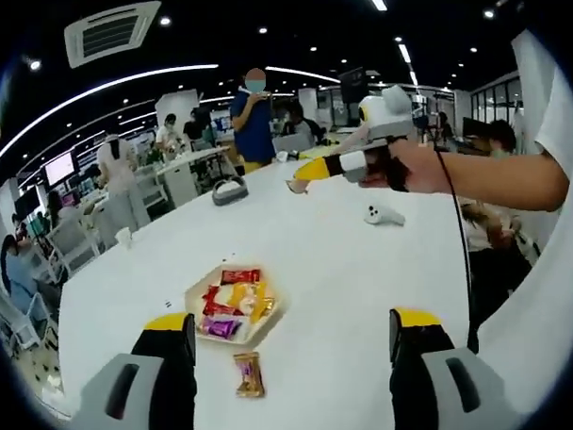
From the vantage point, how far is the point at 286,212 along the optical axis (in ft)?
2.358

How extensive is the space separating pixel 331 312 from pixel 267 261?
0.215 m

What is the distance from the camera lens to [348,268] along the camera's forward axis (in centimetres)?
43.4

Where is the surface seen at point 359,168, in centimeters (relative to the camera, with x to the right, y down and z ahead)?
(9.1, -5.9, 23.4)

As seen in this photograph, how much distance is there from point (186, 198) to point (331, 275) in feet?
8.626

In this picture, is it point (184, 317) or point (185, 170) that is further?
point (185, 170)

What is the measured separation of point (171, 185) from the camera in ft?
7.696

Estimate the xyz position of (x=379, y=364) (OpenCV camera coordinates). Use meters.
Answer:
(0.145, 0.232, 0.222)

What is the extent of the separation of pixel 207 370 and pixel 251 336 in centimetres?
10.6

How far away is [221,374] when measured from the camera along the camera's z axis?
23.7cm

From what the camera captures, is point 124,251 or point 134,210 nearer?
point 124,251

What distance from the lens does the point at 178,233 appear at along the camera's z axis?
68.5cm

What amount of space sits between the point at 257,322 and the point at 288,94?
19.900 feet

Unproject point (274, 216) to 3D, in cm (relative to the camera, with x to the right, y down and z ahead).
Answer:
(-4.1, 0.5, 70.2)

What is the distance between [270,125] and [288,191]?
0.908 m

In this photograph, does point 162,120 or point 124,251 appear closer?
point 124,251

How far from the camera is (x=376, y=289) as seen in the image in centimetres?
36.2

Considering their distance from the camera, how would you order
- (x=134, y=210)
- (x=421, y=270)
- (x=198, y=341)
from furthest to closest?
(x=134, y=210), (x=421, y=270), (x=198, y=341)

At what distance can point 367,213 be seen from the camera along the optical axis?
1.921ft

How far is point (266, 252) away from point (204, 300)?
8.33 inches

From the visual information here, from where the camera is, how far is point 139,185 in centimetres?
210.3

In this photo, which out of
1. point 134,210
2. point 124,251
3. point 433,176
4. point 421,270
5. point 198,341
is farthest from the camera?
point 134,210

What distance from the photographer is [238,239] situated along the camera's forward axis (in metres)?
0.596
